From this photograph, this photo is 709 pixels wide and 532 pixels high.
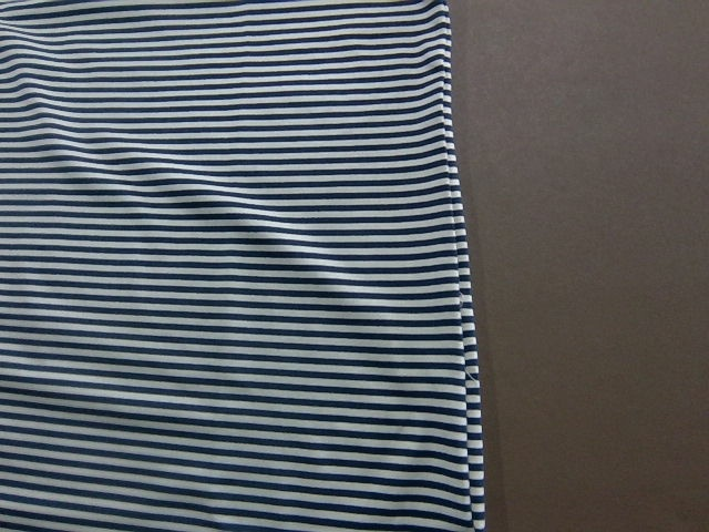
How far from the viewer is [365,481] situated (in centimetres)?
23.2

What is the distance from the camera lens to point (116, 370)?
261mm

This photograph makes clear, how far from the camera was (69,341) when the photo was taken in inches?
10.53

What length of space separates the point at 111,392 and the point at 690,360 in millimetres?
272

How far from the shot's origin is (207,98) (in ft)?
0.943

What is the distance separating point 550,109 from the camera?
254 mm

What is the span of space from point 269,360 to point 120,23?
0.734 ft

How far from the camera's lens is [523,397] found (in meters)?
0.229

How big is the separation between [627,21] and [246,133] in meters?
0.205

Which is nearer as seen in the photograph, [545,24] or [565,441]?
[565,441]

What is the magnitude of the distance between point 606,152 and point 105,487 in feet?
0.954

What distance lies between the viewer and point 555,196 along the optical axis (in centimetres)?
24.5

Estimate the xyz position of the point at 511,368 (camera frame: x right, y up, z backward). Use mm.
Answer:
(71, -47, -233)

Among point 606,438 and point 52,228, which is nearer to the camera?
point 606,438

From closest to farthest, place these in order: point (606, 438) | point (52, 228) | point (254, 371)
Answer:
point (606, 438) < point (254, 371) < point (52, 228)

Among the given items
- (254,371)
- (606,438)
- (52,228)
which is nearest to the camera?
(606,438)

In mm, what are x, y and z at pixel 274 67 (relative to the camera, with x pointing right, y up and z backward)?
(-46, 110, -286)

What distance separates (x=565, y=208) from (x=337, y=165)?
115 millimetres

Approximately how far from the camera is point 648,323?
228mm

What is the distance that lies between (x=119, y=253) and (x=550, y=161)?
22.7cm

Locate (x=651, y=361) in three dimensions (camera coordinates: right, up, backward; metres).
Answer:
(0.130, -0.043, -0.225)

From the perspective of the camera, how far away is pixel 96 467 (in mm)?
250
